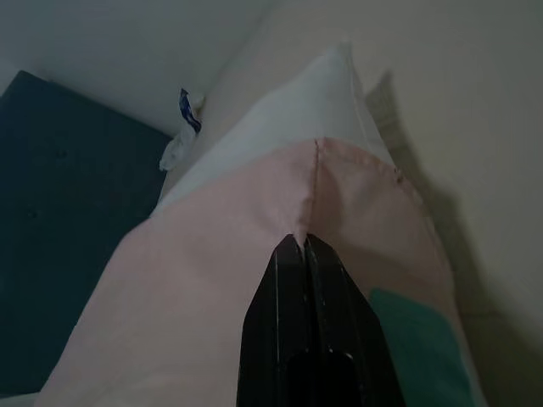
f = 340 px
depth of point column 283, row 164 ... 0.147m
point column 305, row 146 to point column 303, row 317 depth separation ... 0.072m
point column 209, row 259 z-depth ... 0.161m
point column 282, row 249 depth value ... 0.096m
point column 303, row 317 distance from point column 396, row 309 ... 0.044m
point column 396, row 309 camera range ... 0.101m
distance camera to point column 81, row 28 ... 0.877m
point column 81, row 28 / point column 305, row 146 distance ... 0.980m
